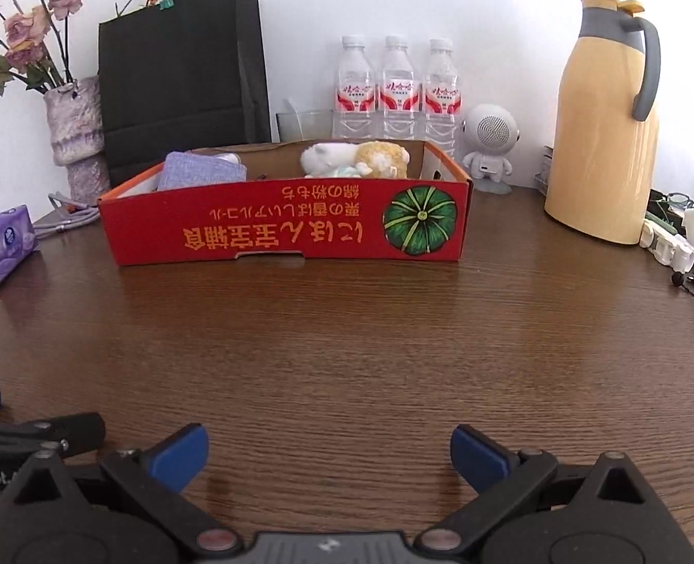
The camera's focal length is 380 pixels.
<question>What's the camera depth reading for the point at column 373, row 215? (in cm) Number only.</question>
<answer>29.9</answer>
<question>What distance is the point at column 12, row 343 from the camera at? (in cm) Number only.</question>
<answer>22.8</answer>
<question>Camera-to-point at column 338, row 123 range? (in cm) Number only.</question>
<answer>53.7</answer>
